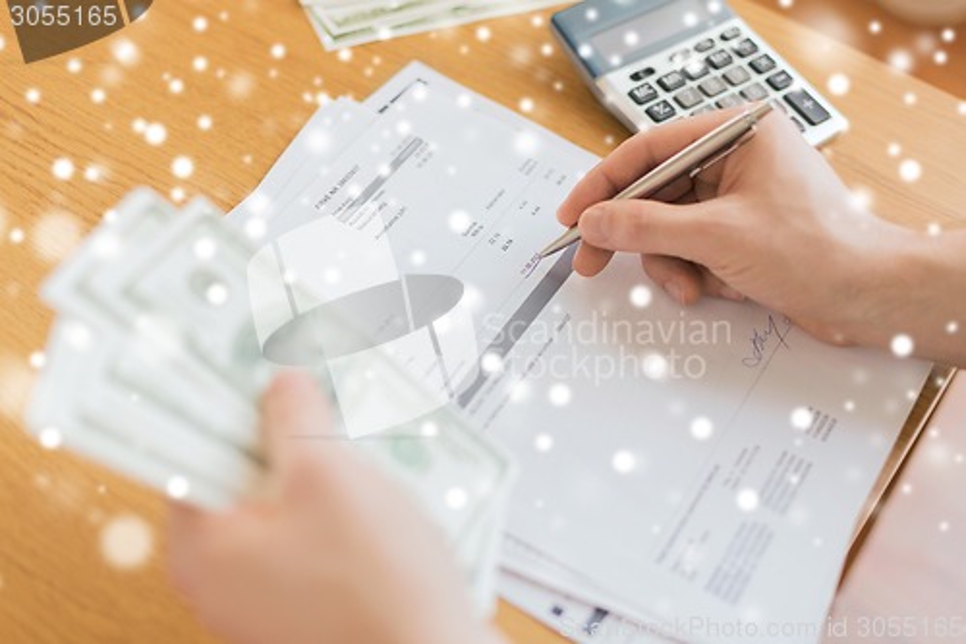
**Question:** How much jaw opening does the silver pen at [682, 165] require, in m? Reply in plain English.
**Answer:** The estimated width of the silver pen at [682, 165] is 0.012 metres.

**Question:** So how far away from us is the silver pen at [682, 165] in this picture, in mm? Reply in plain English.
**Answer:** The camera is separated from the silver pen at [682, 165] by 636 millimetres.

